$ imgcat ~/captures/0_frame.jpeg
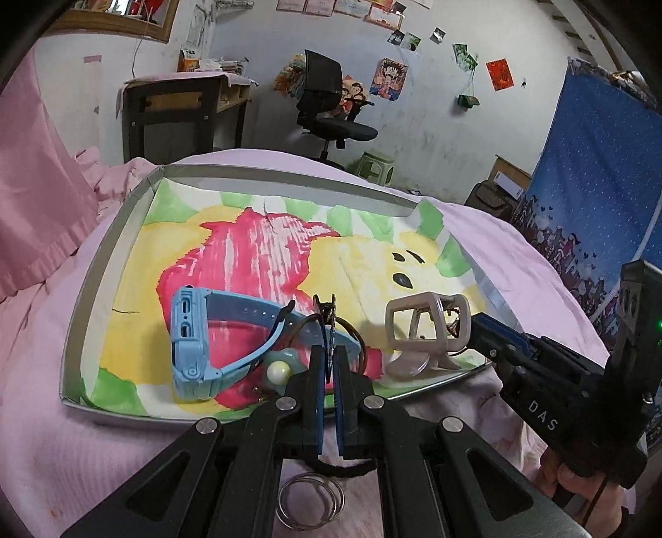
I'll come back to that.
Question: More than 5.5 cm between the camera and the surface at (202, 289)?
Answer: yes

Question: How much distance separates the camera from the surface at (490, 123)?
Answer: 175.3 cm

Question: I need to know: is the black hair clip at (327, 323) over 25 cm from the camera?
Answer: no

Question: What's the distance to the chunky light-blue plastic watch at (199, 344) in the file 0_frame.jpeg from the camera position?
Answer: 9.5 cm

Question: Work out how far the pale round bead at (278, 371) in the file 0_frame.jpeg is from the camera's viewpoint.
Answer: 11.4 cm

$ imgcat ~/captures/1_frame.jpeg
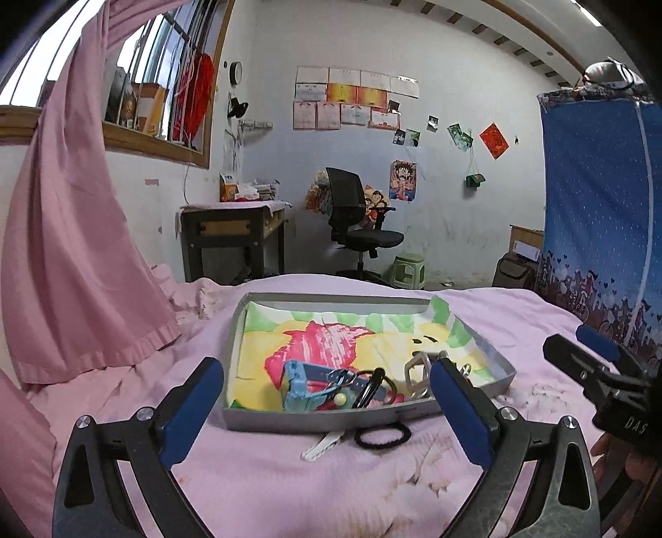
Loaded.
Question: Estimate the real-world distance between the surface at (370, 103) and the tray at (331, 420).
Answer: 242.7 cm

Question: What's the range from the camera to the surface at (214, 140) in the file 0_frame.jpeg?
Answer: 157.8 cm

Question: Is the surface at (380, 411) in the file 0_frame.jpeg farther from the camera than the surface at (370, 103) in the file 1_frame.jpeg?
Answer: no

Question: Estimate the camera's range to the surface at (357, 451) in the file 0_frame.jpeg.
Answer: 6.2 cm

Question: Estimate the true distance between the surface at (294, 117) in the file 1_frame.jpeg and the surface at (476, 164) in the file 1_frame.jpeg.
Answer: 181.9 cm

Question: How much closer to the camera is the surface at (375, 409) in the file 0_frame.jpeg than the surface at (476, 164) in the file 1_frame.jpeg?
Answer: 196.3 cm

